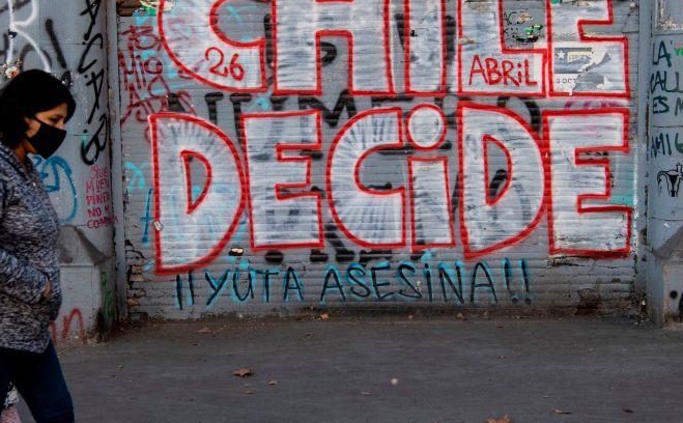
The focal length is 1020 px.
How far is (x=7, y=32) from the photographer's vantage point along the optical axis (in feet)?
25.3

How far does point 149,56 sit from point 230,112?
0.79m

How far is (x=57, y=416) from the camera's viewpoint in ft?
13.2

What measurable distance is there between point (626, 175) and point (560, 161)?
0.56 metres

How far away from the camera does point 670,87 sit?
7.99m

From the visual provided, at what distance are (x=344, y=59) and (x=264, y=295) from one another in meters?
2.02

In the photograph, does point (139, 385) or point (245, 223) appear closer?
point (139, 385)

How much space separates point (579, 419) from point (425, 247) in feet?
9.14

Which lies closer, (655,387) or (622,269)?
(655,387)

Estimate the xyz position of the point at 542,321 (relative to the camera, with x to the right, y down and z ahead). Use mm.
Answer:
(1613, 886, 8212)

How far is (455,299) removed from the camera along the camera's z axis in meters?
8.35

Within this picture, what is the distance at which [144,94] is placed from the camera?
8155 mm

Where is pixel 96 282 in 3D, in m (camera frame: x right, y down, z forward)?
(-1.86, 0.54, 7.69)

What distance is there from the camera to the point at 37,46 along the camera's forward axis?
7732 millimetres

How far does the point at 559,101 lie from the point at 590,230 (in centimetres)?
108

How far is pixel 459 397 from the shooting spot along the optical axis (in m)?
6.21

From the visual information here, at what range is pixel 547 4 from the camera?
26.9 feet

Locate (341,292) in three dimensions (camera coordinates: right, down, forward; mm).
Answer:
(-1, 665, 8318)

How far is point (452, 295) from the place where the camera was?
8350 mm

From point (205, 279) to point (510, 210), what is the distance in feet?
8.33
